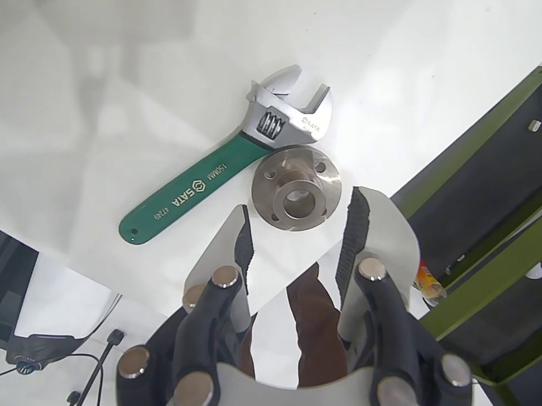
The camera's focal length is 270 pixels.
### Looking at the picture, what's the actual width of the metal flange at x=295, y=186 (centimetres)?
5.4

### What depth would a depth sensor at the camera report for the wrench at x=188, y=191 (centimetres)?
15.7

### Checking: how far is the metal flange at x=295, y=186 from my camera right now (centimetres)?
14.7

